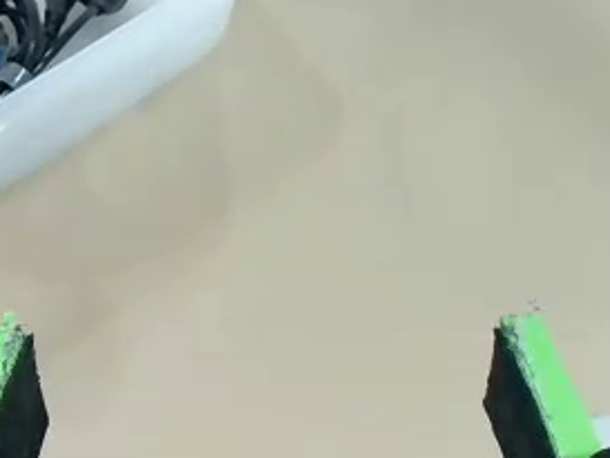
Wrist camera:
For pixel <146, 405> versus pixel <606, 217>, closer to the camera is pixel <146, 405>.
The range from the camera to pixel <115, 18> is 53.0 cm.
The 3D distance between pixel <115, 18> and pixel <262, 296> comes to 21.5 cm.
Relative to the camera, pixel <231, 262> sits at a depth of 49.0 cm.
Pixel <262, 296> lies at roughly 48.6 cm from the camera.
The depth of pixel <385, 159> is 53.0 cm.
